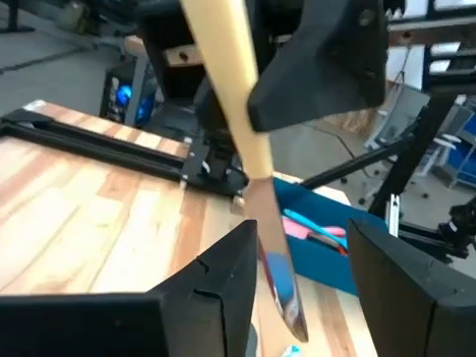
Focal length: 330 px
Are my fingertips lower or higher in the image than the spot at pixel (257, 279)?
higher
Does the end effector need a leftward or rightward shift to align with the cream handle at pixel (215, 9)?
left
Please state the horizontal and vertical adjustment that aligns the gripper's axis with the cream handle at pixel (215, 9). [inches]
left: 1.1 inches and up: 2.7 inches
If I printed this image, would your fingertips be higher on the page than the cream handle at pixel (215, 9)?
no
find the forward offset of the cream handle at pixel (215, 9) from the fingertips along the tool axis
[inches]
0.3 inches
